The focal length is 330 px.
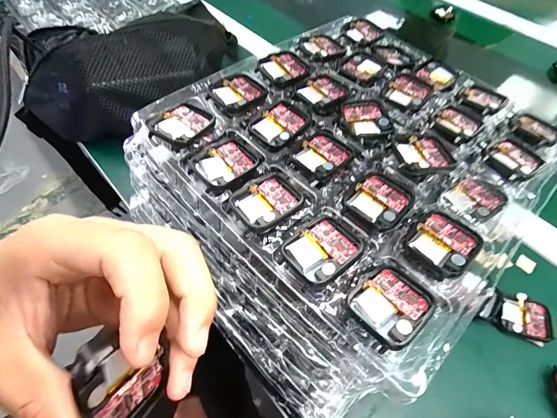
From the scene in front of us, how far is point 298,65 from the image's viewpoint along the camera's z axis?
30.1cm

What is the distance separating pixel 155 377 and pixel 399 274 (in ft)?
0.452

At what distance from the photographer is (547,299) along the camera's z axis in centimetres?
31.7

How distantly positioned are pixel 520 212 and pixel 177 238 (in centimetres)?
36.9

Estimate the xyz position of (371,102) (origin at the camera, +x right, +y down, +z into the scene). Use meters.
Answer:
(0.080, -0.091, 0.272)

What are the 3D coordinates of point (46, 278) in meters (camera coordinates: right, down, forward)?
(-0.093, 0.027, 0.133)

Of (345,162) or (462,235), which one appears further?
(345,162)

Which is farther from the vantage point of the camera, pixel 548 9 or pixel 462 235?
pixel 548 9

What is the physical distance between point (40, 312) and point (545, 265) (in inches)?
16.75

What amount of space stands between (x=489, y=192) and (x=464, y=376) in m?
0.159

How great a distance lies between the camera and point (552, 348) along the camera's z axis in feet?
0.949

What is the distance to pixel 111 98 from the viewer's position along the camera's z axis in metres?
0.375

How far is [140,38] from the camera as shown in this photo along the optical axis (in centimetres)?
39.1

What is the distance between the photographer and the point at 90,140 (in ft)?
1.373

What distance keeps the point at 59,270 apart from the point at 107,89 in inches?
12.22

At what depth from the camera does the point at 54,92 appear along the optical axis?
15.40 inches

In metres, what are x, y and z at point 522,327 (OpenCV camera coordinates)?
(0.222, 0.107, 0.296)

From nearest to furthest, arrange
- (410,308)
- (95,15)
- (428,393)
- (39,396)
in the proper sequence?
(39,396)
(410,308)
(428,393)
(95,15)

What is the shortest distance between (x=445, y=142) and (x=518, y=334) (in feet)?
0.625

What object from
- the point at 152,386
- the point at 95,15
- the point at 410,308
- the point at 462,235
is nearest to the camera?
the point at 152,386

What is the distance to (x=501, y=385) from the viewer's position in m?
0.274

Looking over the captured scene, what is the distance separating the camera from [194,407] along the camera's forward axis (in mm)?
695

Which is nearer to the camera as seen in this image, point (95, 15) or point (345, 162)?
point (345, 162)
